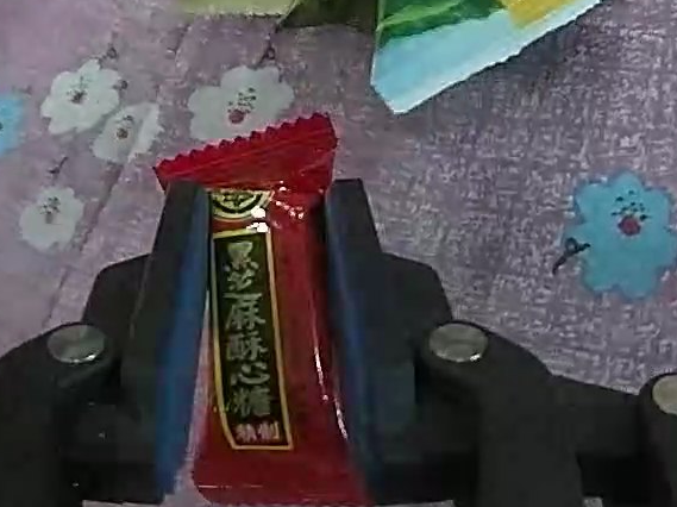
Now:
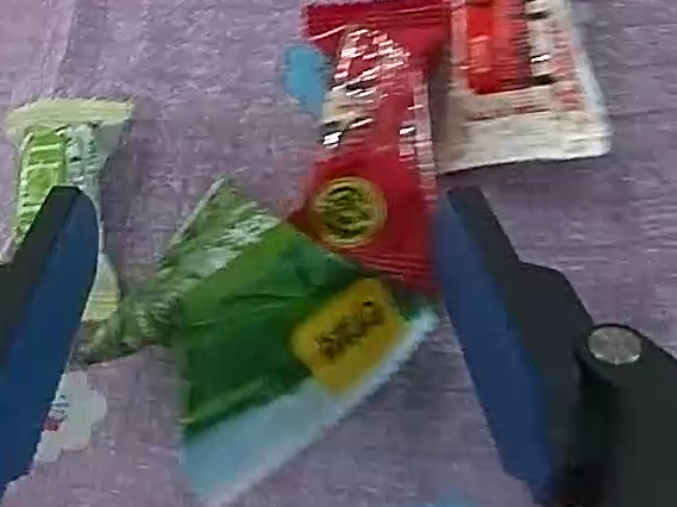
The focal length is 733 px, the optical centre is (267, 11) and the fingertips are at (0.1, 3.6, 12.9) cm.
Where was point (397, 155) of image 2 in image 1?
out of view
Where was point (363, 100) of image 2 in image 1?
out of view
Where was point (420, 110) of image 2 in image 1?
out of view
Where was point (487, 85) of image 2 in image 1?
out of view
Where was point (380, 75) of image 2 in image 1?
out of view
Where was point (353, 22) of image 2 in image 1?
out of view
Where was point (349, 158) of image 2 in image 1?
out of view
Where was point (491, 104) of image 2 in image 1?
out of view
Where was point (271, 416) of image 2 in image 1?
[461, 36]
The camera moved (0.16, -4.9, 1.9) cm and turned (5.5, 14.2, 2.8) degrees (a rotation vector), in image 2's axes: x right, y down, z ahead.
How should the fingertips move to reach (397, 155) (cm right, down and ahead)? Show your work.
In image 1: out of view, so can't triangulate
Depth by eye ~ 13.6 cm
Right of the camera = (x - centre x) * depth / focal length = (397 - 267) * 13.6 / 733 = 2.4 cm
Down from the camera = (y - centre y) * depth / focal length = (155 - 11) * 13.6 / 733 = 2.7 cm
Offset = (right, down, depth) - fingertips = (2.4, 2.7, 13.6) - (0.1, 3.6, 12.9) = (2.3, -0.9, 0.7) cm
Would the fingertips close on that exact spot? maybe
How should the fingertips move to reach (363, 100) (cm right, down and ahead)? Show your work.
In image 1: out of view, so can't triangulate
Depth by eye ~ 14.7 cm
Right of the camera = (x - centre x) * depth / focal length = (363 - 267) * 14.7 / 733 = 1.9 cm
Down from the camera = (y - centre y) * depth / focal length = (100 - 11) * 14.7 / 733 = 1.8 cm
Offset = (right, down, depth) - fingertips = (1.9, 1.8, 14.7) - (0.1, 3.6, 12.9) = (1.8, -1.8, 1.8) cm
Would the fingertips close on that exact spot? no
